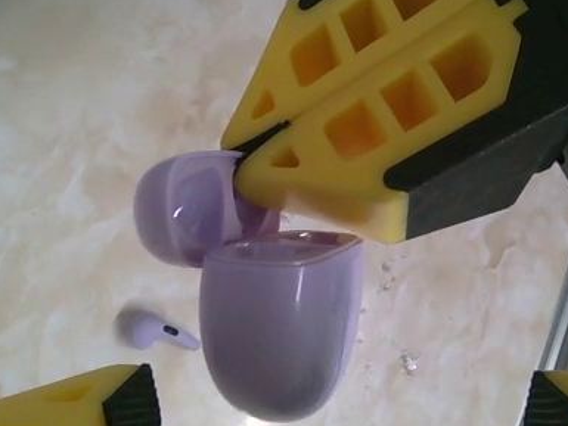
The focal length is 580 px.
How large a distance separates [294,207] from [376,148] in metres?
0.024

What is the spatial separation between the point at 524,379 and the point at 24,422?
0.370 metres

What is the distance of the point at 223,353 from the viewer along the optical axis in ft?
0.309

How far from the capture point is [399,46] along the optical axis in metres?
0.107

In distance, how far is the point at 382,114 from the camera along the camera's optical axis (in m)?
0.107

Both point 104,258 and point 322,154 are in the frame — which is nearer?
point 322,154

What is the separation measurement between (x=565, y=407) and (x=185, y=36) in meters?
0.258

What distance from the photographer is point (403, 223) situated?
11.7 centimetres

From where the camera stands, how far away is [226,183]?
0.379ft

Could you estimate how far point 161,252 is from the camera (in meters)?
0.106

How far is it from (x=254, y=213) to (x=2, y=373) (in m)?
0.167

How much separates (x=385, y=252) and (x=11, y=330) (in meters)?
0.192

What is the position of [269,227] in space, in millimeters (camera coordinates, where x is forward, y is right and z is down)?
(127, -3, 3)

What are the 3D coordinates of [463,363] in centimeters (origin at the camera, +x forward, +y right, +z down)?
(35.5, 11.2, 9.3)

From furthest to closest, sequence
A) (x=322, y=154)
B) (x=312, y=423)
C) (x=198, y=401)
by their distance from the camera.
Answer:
(x=312, y=423)
(x=198, y=401)
(x=322, y=154)

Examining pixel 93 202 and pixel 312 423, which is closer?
pixel 93 202

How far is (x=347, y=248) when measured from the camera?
0.347 ft

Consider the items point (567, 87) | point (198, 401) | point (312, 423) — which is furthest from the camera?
point (312, 423)

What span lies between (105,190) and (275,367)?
19.0 centimetres

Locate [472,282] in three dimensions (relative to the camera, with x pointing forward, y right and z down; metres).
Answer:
(0.366, 0.121, 0.045)

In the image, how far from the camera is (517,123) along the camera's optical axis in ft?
0.309

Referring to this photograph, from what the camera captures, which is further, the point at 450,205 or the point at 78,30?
the point at 78,30

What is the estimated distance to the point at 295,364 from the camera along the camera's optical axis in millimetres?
94
